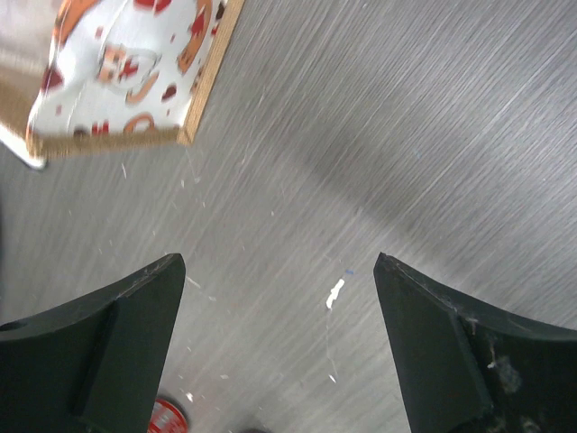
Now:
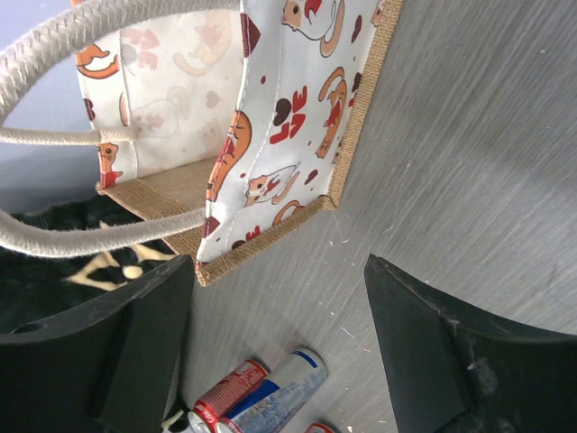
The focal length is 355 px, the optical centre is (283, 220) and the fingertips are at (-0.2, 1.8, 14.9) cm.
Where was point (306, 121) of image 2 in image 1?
[173, 5]
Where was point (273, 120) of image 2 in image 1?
out of view
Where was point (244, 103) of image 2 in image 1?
out of view
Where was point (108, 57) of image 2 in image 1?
out of view
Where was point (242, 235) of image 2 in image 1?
[87, 123]
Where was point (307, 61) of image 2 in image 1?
out of view
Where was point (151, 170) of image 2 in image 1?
out of view
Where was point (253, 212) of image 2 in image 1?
[104, 98]
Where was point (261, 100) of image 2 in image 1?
out of view
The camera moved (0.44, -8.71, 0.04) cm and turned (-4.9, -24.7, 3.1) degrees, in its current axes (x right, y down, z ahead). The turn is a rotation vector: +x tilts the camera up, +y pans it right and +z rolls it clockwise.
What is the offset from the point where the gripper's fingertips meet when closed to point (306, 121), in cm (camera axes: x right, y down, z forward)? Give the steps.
In image 1: (173, 5)
Lens distortion: small
Without the rotation = (173, 5) rotated by (4.9, 24.7, -3.1) degrees = (316, -26)
Shift in y = -26 − 121 = -147 px
Pixels from centre = -26 − 220 = -246 px
Depth = (focal length × move down − pixels from centre × move ahead) ÷ shift = (355 × (-8.71) − (-246) × 0.04) ÷ (-147) = (-3092.05 − (-9.84)) ÷ (-147) = -3082.21 ÷ (-147) = 21.0 cm
Right of the camera = (x − centre x) × depth ÷ focal length = (306 − 283) × 21.0 ÷ 355 = 1.4 cm
Down from the camera = (y − centre y) × depth ÷ focal length = (121 − 220) × 21.0 ÷ 355 = -5.9 cm
Offset = (right, down, depth) − fingertips = (1.4, -5.9, 21.0) − (-0.2, 1.8, 14.9) = (1.6, -7.7, 6.1) cm
Would the fingertips close on that exact spot? no
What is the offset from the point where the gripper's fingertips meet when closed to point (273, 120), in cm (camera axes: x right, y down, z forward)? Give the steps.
In image 1: out of view, so can't triangulate
Depth by eye ≈ 18.5 cm
Right of the camera = (x − centre x) × depth ÷ focal length = (273 − 283) × 18.5 ÷ 355 = -0.5 cm
Down from the camera = (y − centre y) × depth ÷ focal length = (120 − 220) × 18.5 ÷ 355 = -5.2 cm
Offset = (right, down, depth) − fingertips = (-0.5, -5.2, 18.5) − (-0.2, 1.8, 14.9) = (-0.3, -7.0, 3.6) cm
Would the fingertips close on that exact spot? no
